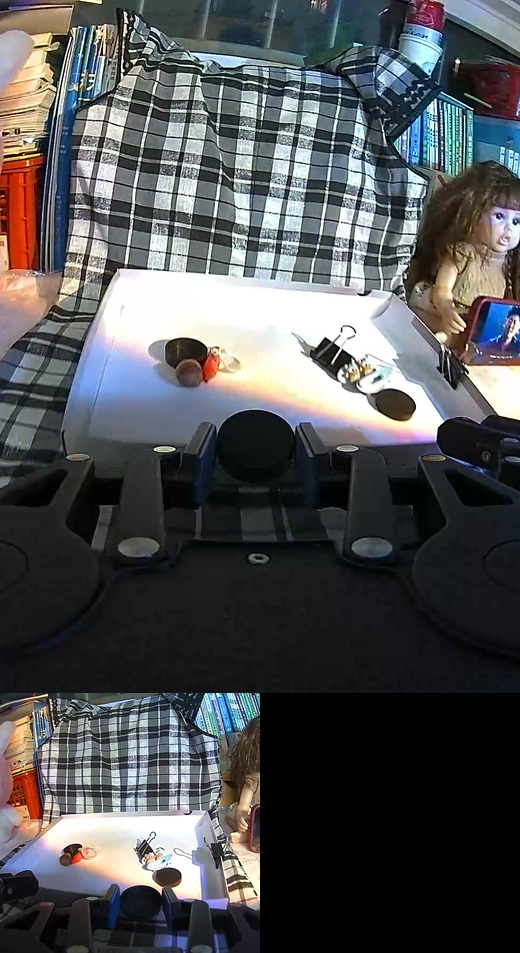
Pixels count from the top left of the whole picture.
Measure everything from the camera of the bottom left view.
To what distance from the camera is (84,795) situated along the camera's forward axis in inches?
17.78

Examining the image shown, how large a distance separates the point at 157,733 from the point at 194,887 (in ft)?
1.01

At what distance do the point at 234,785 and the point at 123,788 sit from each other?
0.774 ft

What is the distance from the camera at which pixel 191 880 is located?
260 millimetres

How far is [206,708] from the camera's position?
17.08 inches

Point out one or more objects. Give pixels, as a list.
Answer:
- like disc (140, 904)

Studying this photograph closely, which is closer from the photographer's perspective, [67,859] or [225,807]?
[67,859]

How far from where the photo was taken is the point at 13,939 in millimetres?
54

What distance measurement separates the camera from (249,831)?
308mm

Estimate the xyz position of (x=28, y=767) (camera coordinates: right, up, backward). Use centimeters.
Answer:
(-26.3, 14.7, -49.4)

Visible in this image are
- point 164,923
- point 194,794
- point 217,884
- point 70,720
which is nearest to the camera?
point 164,923

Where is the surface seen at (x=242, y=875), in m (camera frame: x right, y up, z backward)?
(0.146, -0.067, -0.244)

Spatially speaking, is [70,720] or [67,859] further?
[70,720]

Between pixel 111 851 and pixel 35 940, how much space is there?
11.59 inches

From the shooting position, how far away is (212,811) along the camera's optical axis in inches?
15.06

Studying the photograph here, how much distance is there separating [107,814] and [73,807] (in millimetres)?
86

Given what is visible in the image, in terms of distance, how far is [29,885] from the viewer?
17.1cm

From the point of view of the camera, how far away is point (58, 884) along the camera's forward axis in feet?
0.93
